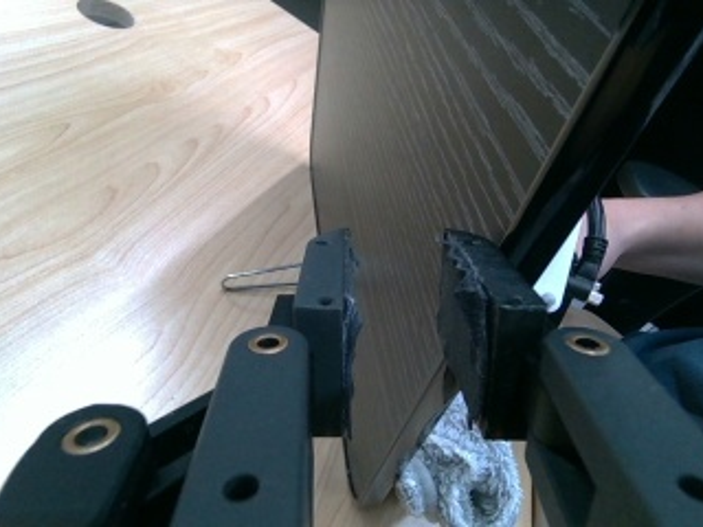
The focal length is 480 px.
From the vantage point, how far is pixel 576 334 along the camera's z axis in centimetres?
7.4

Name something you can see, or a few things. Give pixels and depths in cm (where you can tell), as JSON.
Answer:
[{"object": "thin wire clip", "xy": [258, 275]}, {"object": "board", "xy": [433, 132], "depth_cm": 14.5}]

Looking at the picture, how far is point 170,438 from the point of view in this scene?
0.066m

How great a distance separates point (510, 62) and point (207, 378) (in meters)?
0.233

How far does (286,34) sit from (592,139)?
587 millimetres

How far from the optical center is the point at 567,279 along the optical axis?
0.192m

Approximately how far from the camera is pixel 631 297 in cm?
58.0

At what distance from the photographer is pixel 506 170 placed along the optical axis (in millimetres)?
92

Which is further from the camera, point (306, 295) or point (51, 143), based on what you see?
point (51, 143)

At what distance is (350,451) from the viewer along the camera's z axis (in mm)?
263

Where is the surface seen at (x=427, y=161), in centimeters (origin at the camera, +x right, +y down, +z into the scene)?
(2.4, -3.3, 15.3)

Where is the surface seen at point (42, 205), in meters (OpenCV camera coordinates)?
(-0.189, -0.036, 0.289)

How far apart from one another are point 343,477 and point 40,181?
0.854 feet

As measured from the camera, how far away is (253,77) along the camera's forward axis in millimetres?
488

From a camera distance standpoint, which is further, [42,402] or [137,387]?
[137,387]

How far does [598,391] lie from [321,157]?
1.075 feet

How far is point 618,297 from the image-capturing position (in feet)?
1.921

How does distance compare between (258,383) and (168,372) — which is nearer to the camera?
(258,383)
